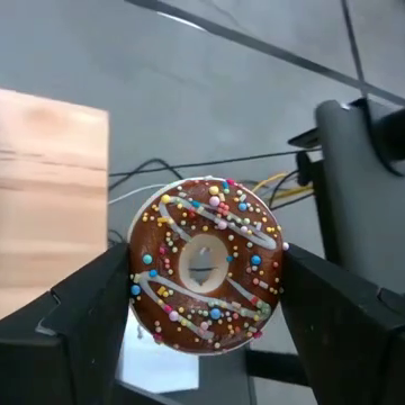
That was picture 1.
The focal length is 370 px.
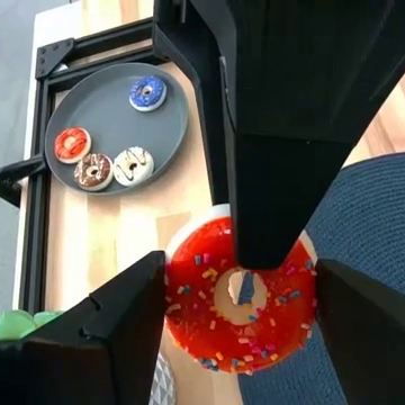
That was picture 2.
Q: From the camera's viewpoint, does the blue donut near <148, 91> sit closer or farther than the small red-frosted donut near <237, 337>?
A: Farther
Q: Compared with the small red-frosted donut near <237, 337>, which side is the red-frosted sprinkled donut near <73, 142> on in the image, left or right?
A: Left
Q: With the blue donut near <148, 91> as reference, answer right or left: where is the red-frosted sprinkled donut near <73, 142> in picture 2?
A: Left
